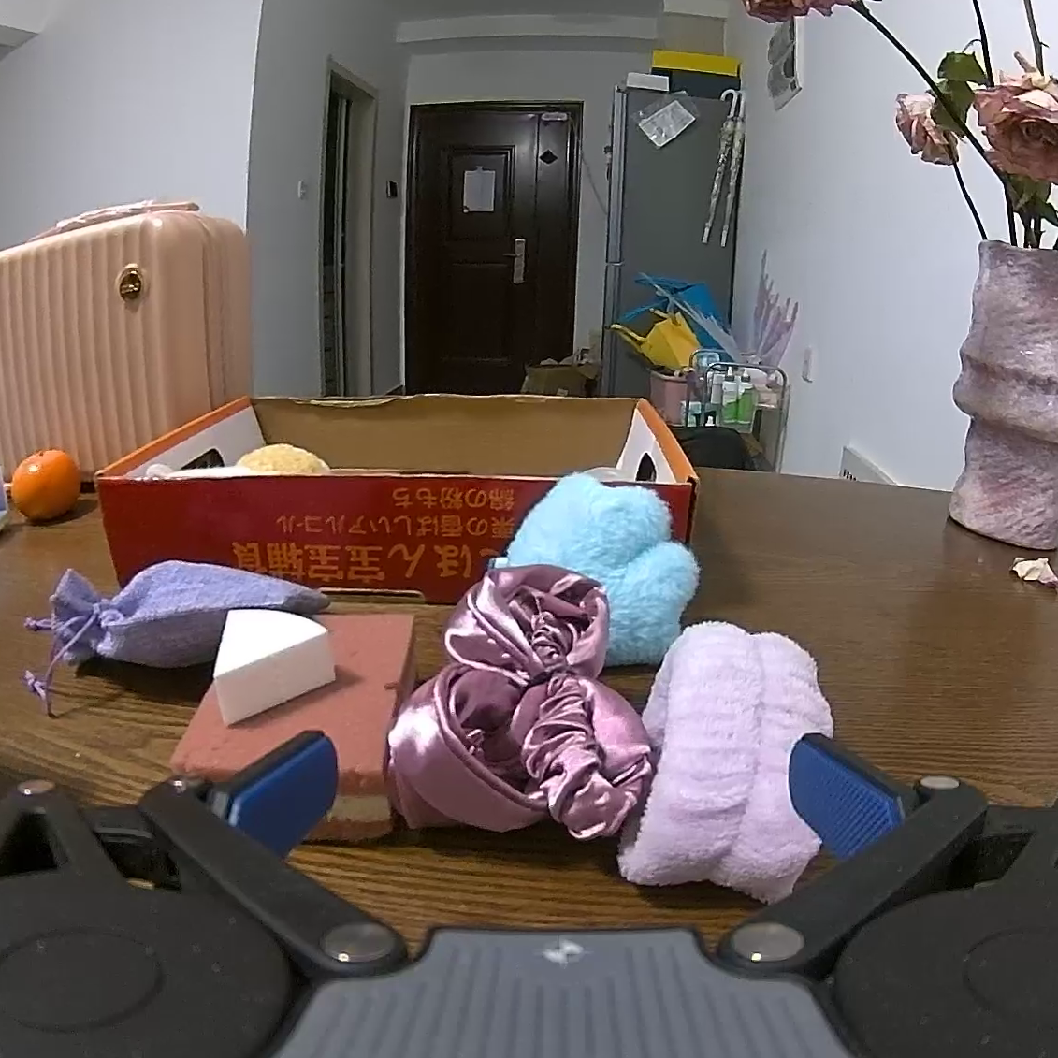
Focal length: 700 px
Edge to edge, how wide is the satin scrunchie at x=528, y=714 in millimeters?
Answer:
69 mm
Determine whether the pink sponge block at x=322, y=695 or the lilac towel roll at x=729, y=751 is closer to the camera.
Answer:
the lilac towel roll
From this vantage point, how far off is the satin scrunchie at x=528, y=714 in millimeters?
Answer:
217 mm
